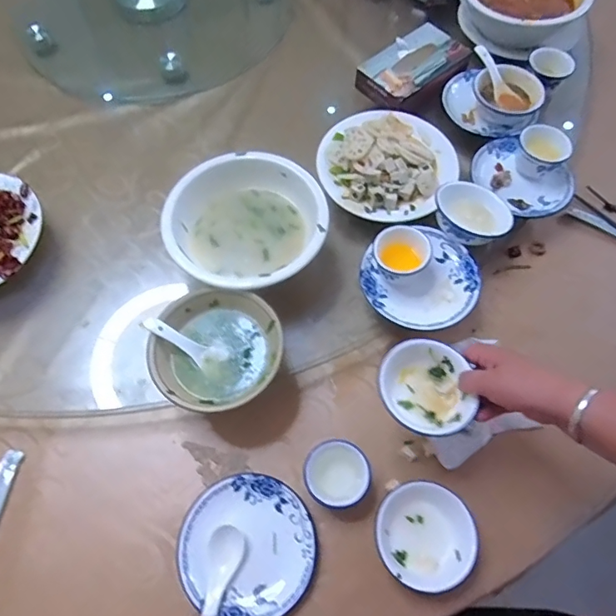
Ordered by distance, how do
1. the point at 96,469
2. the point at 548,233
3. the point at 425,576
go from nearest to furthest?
the point at 425,576
the point at 96,469
the point at 548,233

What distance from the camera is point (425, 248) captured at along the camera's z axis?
65.2 cm

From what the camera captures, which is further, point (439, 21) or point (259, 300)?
point (439, 21)

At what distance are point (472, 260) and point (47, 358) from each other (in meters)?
0.61

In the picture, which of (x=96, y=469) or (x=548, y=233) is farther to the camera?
(x=548, y=233)

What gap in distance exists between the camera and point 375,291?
26.30 inches

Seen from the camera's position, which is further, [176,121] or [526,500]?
[176,121]

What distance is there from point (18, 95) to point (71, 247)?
645mm

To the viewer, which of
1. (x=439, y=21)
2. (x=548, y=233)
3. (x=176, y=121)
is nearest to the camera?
(x=548, y=233)

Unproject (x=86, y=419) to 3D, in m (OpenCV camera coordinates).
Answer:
(-0.294, 0.148, 0.642)

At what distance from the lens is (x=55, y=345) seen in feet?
2.23

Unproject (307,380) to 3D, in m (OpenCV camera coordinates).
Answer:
(-0.001, 0.100, 0.666)

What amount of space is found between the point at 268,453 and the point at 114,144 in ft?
2.01

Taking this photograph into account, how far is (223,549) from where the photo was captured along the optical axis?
55.8 centimetres

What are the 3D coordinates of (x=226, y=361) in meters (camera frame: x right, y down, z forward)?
(-0.101, 0.067, 0.601)

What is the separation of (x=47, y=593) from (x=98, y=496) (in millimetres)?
115

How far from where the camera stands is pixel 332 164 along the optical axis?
0.75 metres

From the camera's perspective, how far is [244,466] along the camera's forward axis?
2.038 ft

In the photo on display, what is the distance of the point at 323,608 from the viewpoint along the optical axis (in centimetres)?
55.3

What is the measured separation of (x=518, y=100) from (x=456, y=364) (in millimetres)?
496

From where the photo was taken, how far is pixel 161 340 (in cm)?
59.2

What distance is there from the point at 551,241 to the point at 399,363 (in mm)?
364

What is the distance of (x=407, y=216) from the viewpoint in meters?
0.72
